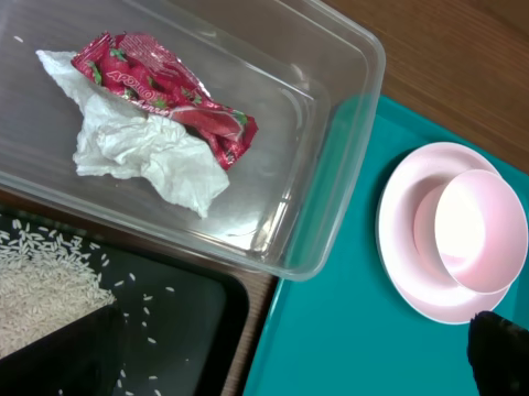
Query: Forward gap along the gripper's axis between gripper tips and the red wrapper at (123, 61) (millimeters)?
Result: Around 198mm.
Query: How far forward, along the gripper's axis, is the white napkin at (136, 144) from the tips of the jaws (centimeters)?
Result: Around 17.6cm.
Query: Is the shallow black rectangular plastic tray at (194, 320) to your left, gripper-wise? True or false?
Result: True.
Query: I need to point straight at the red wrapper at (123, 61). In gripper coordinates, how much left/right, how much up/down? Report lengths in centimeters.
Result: Left 12.4cm and up 5.0cm.
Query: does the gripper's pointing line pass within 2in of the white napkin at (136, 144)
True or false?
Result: False.
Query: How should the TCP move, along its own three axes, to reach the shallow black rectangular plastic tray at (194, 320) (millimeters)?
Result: Left 85mm, down 145mm and forward 147mm.
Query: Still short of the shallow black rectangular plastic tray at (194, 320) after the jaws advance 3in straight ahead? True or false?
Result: True.
